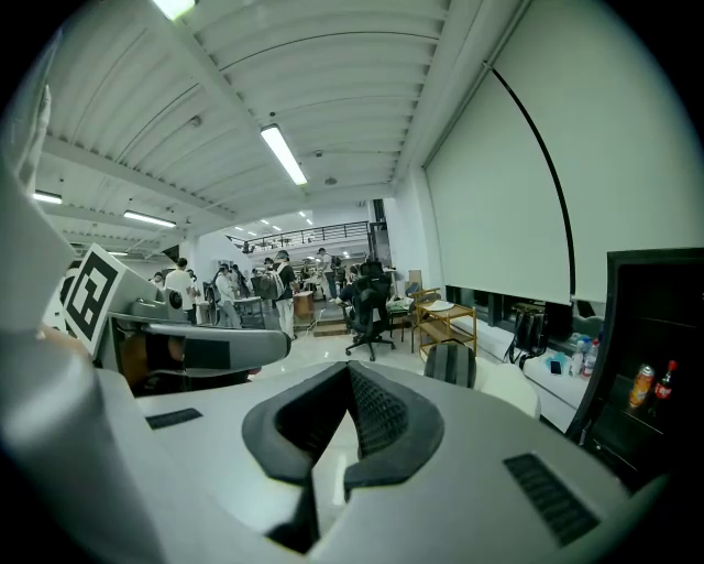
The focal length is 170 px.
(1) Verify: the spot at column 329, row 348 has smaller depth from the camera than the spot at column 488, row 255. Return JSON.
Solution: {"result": false}
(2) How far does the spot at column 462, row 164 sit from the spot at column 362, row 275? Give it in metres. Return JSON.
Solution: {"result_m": 1.6}
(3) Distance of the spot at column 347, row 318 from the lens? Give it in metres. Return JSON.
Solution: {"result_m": 2.1}
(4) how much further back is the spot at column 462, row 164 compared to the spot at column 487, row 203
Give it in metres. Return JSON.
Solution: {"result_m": 0.2}
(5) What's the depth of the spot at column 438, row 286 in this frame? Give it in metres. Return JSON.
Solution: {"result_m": 2.2}
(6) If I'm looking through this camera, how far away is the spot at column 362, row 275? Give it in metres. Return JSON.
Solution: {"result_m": 1.8}
